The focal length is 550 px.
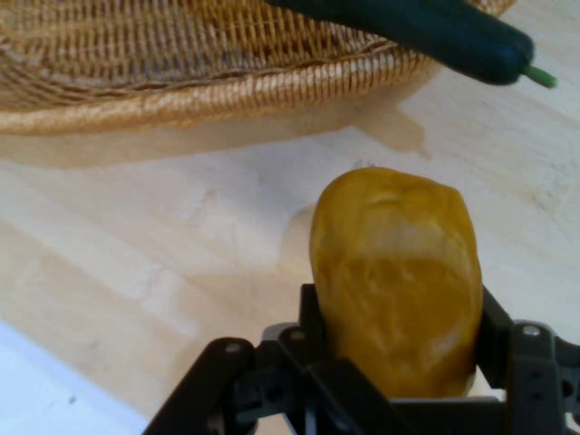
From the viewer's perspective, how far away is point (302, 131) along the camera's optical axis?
0.955ft

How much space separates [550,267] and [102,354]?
0.23m

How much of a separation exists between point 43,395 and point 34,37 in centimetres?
19.0

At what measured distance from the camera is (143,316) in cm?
28.3

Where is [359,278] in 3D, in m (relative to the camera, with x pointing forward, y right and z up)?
(0.153, 0.019, -0.017)

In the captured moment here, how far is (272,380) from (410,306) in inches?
1.75

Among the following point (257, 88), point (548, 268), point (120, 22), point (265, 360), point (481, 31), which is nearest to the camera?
point (265, 360)

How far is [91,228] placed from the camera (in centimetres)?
29.4

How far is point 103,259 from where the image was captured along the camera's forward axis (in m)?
0.29

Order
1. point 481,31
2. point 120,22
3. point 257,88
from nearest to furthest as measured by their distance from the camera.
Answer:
point 481,31
point 257,88
point 120,22

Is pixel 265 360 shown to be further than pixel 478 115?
No

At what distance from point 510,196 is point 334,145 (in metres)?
0.09

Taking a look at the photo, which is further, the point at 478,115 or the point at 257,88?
the point at 478,115

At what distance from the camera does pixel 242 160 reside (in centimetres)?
29.2

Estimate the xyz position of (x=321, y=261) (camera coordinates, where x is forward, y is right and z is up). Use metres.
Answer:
(0.163, 0.009, -0.013)

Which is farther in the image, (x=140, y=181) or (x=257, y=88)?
(x=140, y=181)

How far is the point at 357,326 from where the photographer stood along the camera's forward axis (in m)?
0.15

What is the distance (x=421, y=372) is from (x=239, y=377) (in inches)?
2.01

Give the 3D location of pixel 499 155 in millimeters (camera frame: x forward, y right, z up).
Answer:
(277, 105, 31)

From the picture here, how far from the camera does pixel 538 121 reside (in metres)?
0.28

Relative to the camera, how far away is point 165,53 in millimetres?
294

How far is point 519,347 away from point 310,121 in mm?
188

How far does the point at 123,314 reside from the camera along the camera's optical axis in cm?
28.4
